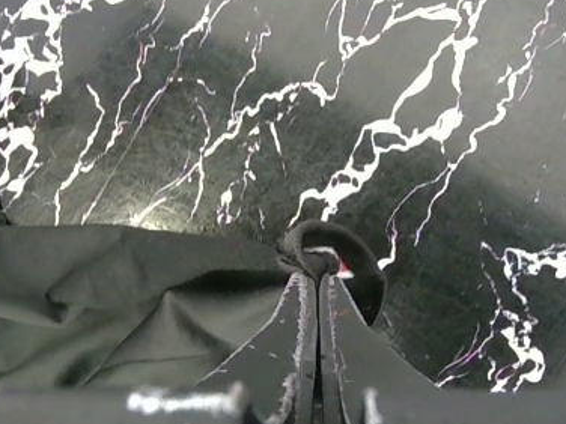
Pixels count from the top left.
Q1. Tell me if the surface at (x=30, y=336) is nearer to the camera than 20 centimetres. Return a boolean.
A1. False

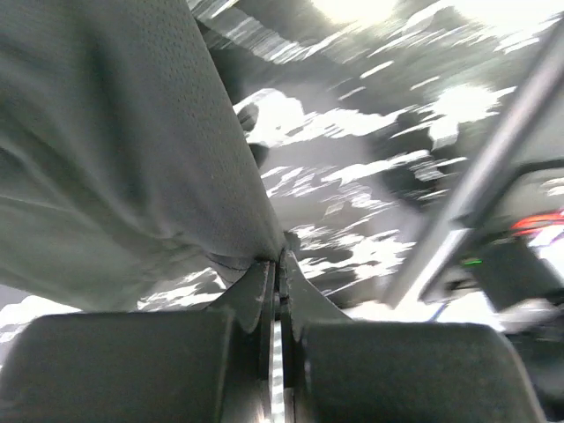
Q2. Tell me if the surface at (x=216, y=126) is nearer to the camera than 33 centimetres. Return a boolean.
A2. True

